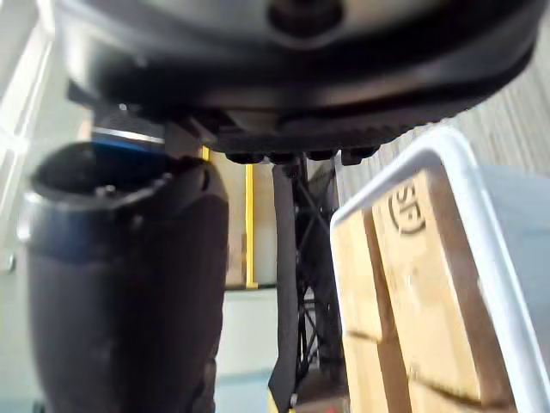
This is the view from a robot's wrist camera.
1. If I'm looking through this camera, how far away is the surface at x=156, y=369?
Around 54 mm
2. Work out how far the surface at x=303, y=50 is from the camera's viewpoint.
Around 45 mm
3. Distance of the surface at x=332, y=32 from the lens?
Around 43 mm
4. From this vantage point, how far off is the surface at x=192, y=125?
Around 60 mm
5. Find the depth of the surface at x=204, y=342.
Around 65 mm
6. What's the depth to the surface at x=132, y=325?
Around 49 mm
